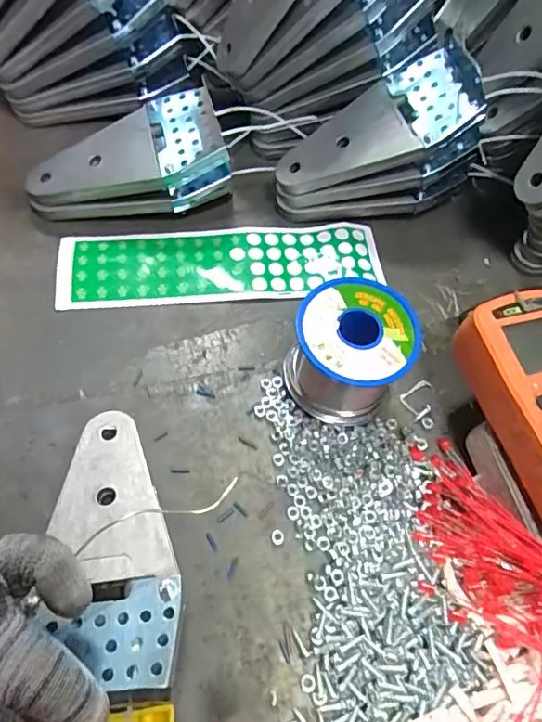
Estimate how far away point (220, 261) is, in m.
0.367
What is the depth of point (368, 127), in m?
0.353
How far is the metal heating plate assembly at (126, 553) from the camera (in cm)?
25.5
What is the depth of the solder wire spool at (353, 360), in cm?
30.6
